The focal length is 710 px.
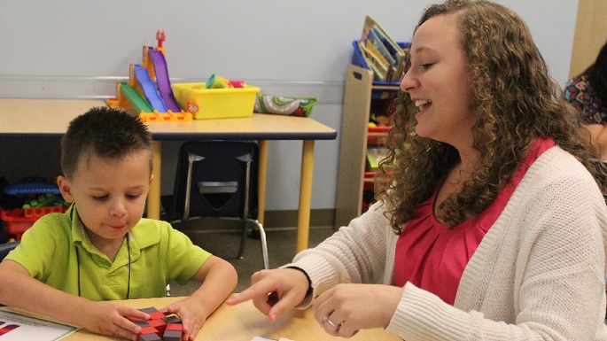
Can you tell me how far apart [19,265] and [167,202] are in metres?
1.83

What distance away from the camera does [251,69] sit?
4.12 m

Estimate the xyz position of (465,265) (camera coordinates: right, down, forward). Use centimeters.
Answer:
(32, 18, 138)

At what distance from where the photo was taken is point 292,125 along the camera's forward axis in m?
3.46

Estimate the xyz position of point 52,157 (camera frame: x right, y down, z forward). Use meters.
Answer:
(-1.37, -0.07, 3.89)

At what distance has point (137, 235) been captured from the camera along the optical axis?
1.68 metres

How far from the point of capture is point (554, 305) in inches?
47.0

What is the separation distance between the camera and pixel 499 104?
139 centimetres

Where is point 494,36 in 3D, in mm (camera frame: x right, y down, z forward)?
(372, -261, 1386)

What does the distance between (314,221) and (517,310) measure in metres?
3.19

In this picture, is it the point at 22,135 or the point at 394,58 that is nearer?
the point at 22,135

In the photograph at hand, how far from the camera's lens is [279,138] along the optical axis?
127 inches

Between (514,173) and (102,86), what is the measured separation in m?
2.95

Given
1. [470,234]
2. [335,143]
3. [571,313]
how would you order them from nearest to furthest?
1. [571,313]
2. [470,234]
3. [335,143]

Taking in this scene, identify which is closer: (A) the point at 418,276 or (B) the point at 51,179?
(A) the point at 418,276

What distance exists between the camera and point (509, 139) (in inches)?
54.3

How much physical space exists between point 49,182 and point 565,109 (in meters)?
2.59

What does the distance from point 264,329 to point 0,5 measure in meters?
2.93

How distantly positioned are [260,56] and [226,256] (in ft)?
3.87

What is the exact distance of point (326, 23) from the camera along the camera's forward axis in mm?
4207

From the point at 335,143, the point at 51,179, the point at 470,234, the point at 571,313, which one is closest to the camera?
the point at 571,313

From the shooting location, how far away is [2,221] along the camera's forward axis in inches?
129

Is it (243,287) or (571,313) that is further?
(243,287)
